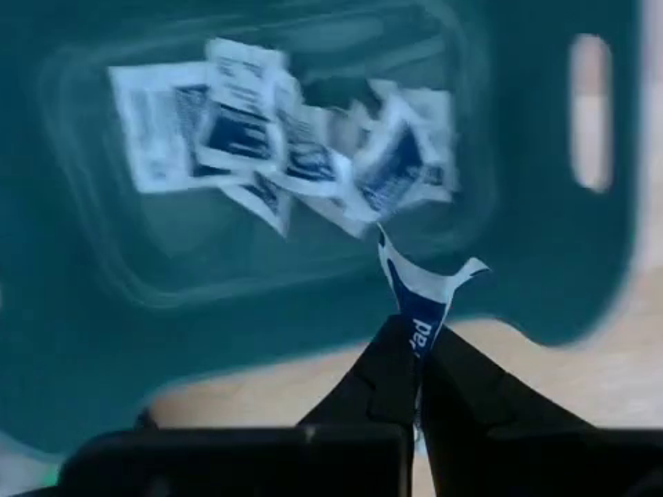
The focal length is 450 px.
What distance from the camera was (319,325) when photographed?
0.607ft

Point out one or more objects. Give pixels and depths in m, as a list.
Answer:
- teal plastic bin (529, 276): 0.173 m

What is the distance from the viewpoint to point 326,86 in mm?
184

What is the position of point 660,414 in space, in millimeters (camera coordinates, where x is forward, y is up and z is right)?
(252, -101, 200)

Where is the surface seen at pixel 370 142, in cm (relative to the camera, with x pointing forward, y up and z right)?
(16.1, 3.8, 1.4)

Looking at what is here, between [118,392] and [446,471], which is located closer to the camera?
[446,471]

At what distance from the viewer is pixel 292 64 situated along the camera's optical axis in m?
0.181

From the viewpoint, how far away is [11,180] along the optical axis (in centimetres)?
16.5

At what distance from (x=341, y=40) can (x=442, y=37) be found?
42mm

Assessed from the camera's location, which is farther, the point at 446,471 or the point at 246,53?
the point at 246,53

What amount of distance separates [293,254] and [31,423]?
110 millimetres

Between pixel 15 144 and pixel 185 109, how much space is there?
0.059 meters

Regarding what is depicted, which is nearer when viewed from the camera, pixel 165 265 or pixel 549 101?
pixel 549 101

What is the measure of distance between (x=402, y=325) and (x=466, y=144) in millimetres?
123

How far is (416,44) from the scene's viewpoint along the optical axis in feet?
0.595

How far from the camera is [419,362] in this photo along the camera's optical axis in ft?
0.277

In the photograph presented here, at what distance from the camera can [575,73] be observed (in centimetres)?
13.8

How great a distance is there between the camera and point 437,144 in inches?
7.54
